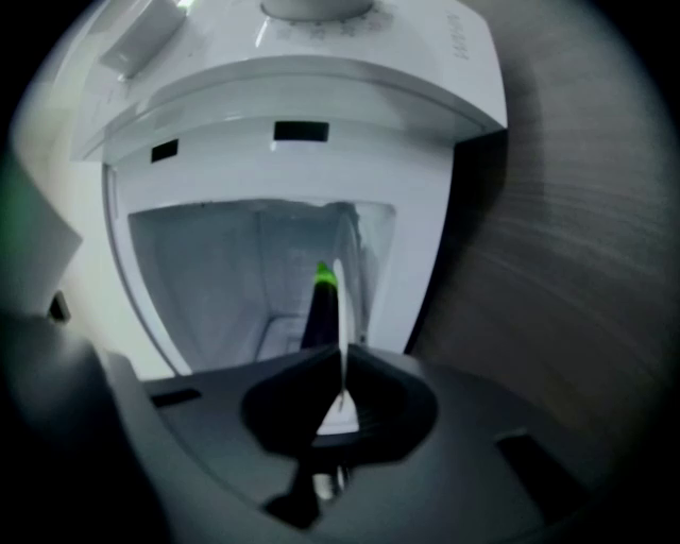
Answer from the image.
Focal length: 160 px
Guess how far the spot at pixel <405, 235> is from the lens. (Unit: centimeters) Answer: 8 centimeters.
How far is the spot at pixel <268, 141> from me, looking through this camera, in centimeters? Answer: 6 centimeters.
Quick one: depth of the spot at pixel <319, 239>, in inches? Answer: 13 inches.
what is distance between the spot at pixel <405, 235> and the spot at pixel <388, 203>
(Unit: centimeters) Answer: 2 centimeters.
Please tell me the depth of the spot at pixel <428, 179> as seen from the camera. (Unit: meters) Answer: 0.07 meters.
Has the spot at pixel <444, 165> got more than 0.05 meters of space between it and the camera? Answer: Yep.
